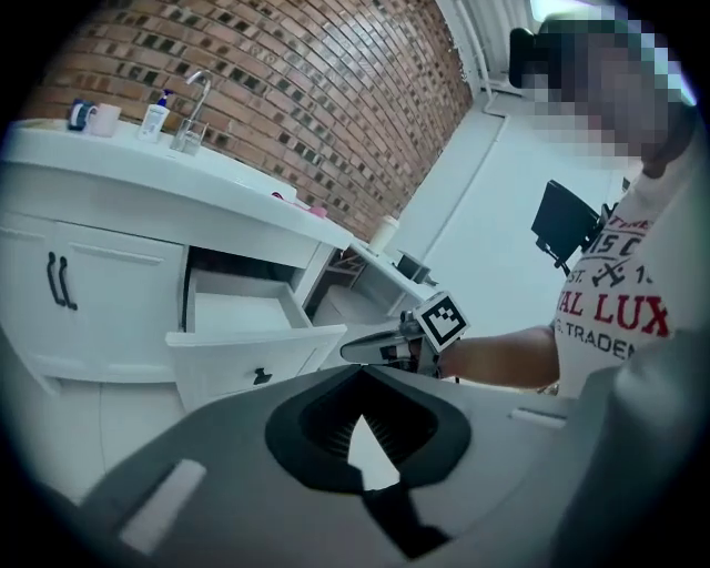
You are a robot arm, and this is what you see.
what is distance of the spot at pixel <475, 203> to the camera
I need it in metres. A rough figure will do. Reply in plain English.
Relative to the camera, the spot at pixel <475, 203> sits at a depth of 1.23 metres.
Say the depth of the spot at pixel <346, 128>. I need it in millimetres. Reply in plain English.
The spot at pixel <346, 128> lies at roughly 831 millimetres from the camera.
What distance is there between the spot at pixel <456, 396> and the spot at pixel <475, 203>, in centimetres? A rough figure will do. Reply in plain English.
The actual distance between the spot at pixel <456, 396> and the spot at pixel <475, 203> is close to 172 centimetres.
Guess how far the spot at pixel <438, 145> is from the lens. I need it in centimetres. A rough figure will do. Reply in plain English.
The camera sees the spot at pixel <438, 145> at a depth of 137 centimetres.
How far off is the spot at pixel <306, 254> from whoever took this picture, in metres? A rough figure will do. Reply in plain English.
The depth of the spot at pixel <306, 254> is 0.44 metres.
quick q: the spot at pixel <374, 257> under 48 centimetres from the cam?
no
